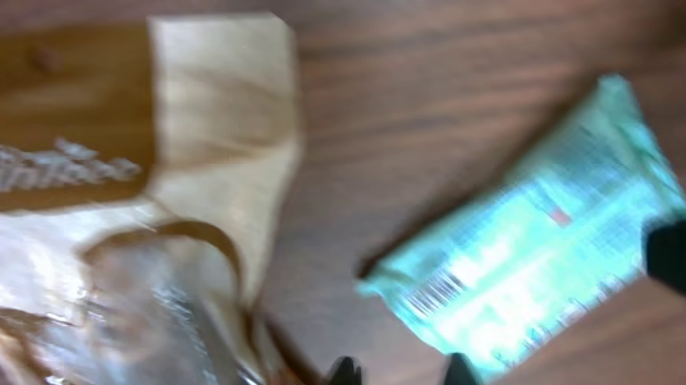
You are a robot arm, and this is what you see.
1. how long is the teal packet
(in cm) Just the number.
12.2
